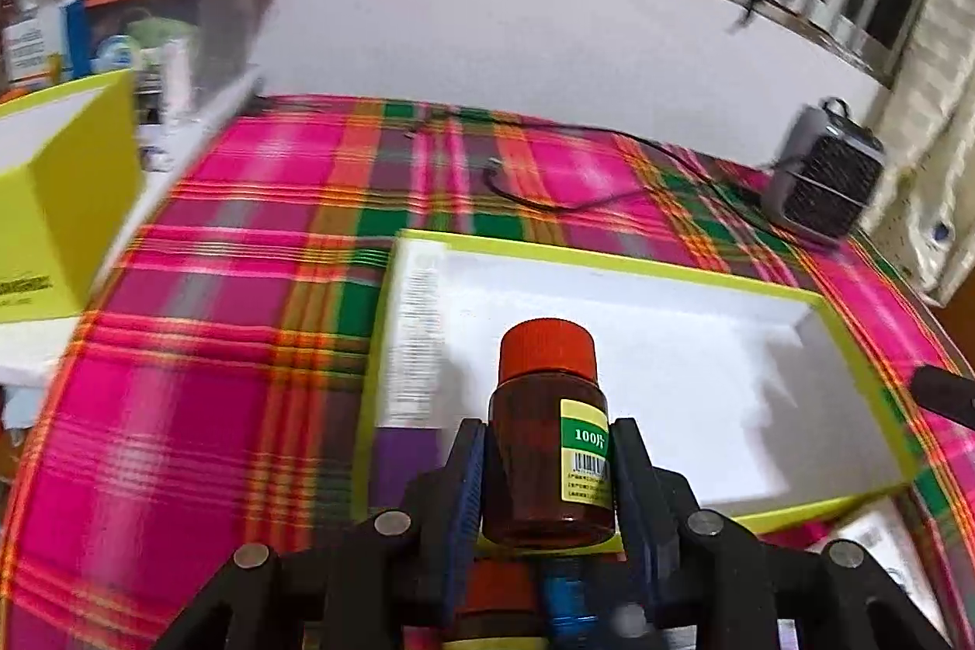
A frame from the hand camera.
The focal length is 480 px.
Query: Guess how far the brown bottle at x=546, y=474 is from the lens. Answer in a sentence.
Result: Seen from the camera, the brown bottle at x=546, y=474 lies at a depth of 0.097 m.
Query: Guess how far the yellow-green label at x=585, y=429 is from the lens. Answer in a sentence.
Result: Seen from the camera, the yellow-green label at x=585, y=429 lies at a depth of 0.106 m.
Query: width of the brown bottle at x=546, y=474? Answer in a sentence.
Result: The physical width of the brown bottle at x=546, y=474 comes out to 0.026 m.
